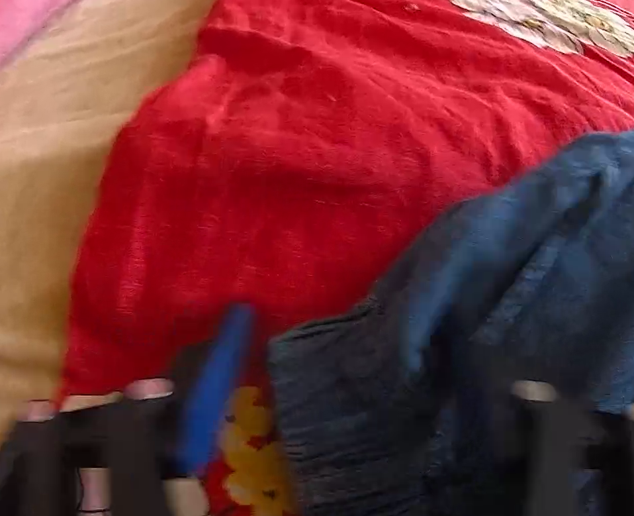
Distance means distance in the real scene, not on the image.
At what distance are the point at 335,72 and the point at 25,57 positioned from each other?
0.294 meters

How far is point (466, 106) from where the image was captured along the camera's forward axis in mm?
152

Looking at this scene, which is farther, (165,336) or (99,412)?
(165,336)

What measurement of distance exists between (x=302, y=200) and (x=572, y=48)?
0.232m

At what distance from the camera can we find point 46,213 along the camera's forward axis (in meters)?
0.159

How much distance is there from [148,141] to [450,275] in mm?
111

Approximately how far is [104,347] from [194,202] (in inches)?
2.43

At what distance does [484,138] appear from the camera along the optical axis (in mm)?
147

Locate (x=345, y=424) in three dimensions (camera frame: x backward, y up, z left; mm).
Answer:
(-97, -42, -7)

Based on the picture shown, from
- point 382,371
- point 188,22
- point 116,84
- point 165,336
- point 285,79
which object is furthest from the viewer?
point 188,22

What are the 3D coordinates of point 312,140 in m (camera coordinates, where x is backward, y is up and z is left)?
(-0.136, 0.040, 0.002)

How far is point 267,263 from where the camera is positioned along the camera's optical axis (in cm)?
13.0

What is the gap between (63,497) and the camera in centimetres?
5.4

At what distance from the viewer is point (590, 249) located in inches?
4.08

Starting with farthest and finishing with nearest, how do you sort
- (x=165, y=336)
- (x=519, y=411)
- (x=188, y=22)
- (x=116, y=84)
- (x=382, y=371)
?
(x=188, y=22) → (x=116, y=84) → (x=165, y=336) → (x=382, y=371) → (x=519, y=411)

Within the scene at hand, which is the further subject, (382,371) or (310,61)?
(310,61)

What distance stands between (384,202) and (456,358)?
0.063m

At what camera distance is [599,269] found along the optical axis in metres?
0.101

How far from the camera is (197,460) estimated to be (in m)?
0.073

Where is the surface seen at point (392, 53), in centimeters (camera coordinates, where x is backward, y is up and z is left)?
(-18.8, 10.5, -3.9)

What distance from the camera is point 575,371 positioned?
89mm

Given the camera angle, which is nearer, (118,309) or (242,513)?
(242,513)

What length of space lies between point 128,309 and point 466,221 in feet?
0.360
